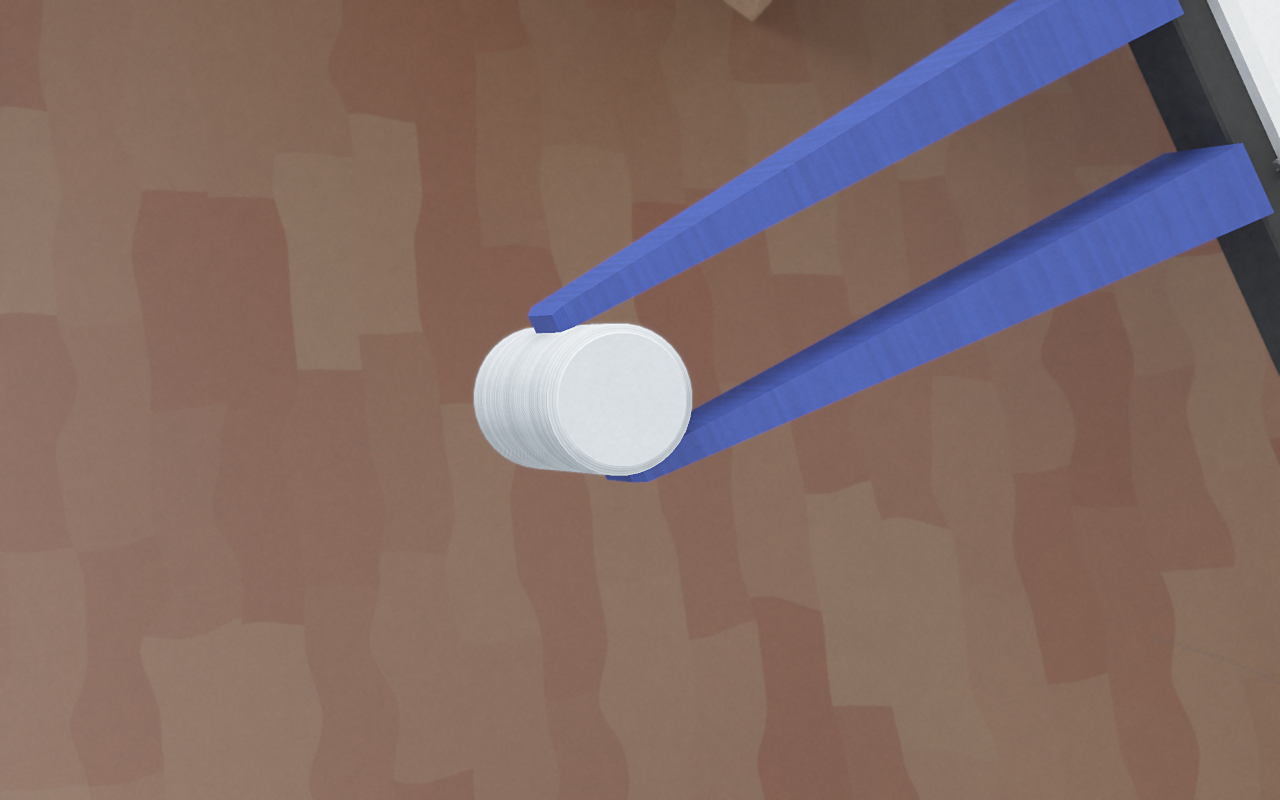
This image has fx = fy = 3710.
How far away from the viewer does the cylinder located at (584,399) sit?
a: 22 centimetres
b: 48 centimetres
b: 48 centimetres
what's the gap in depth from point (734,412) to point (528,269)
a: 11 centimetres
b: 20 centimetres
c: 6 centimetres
b: 20 centimetres
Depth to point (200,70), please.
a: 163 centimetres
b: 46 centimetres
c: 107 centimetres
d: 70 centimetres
d: 70 centimetres
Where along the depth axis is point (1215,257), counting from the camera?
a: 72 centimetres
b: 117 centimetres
a: 72 centimetres
